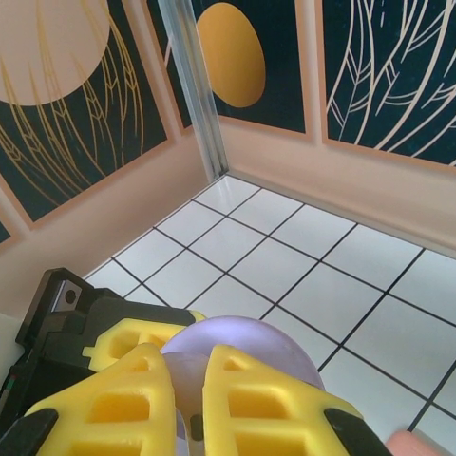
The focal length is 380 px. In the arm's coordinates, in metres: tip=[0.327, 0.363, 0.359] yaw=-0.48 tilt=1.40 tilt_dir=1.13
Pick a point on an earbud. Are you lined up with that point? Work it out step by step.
Earbud: at (196, 375)
Spot straight below the gripper: below the image
Error right in the image ≈ 0.001 m
Error up in the image ≈ -0.003 m
Image right, in the arm's axes = (cos(yaw), sin(yaw)) = (cos(-0.48), sin(-0.48)) = (0.887, -0.462)
Image up, in the arm's axes = (-sin(yaw), cos(yaw)) = (0.462, 0.887)
Move = error right × image right + error up × image up = 0.001 × (0.887, -0.462) + (-0.003) × (0.462, 0.887) = (0.000, -0.003) m
Target = tip + move = (0.327, 0.363) + (0.000, -0.003) = (0.327, 0.360) m
Distance to move = √(0.000² + (-0.003)²) = 0.003 m
Lined up (within 0.02 m)? 0.003 < 0.02, so yes
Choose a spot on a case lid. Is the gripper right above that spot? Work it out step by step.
Case lid: at (267, 342)
Spot straight below the gripper: below the image
Error right in the image ≈ 0.020 m
Error up in the image ≈ 0.007 m
Image right, in the arm's axes = (cos(yaw), sin(yaw)) = (cos(-0.48), sin(-0.48)) = (0.887, -0.462)
Image up, in the arm's axes = (-sin(yaw), cos(yaw)) = (0.462, 0.887)
Move = error right × image right + error up × image up = 0.020 × (0.887, -0.462) + 0.007 × (0.462, 0.887) = (0.021, -0.003) m
Target = tip + move = (0.327, 0.363) + (0.021, -0.003) = (0.348, 0.360) m
Distance to move = √(0.021² + (-0.003)²) = 0.021 m
Lined up (within 0.02 m)? 0.021 ≥ 0.02, so no
